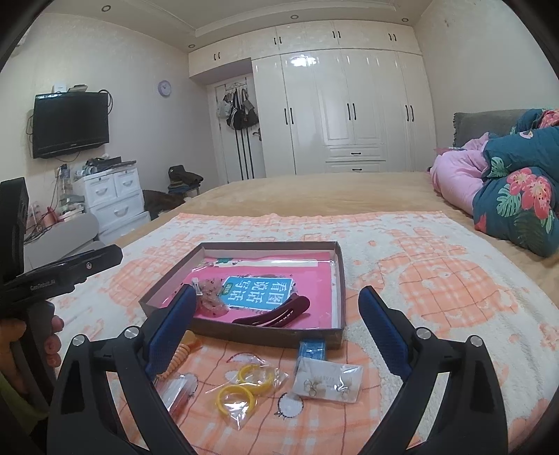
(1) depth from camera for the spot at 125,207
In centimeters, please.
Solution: Around 136 cm.
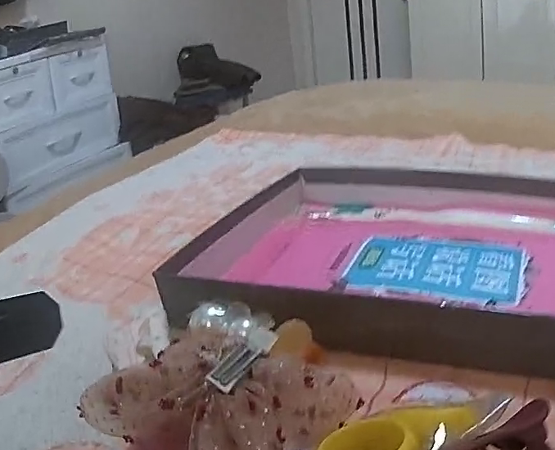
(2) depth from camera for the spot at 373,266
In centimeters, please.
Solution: Around 35 cm.
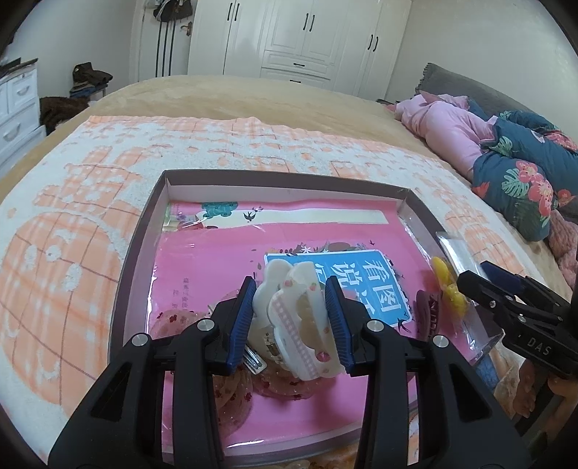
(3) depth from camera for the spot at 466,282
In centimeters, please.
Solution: Around 13 cm.
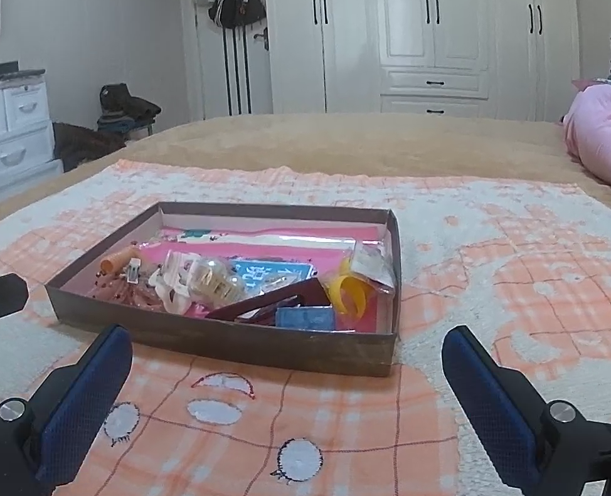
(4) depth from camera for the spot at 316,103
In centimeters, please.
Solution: Around 265 cm.
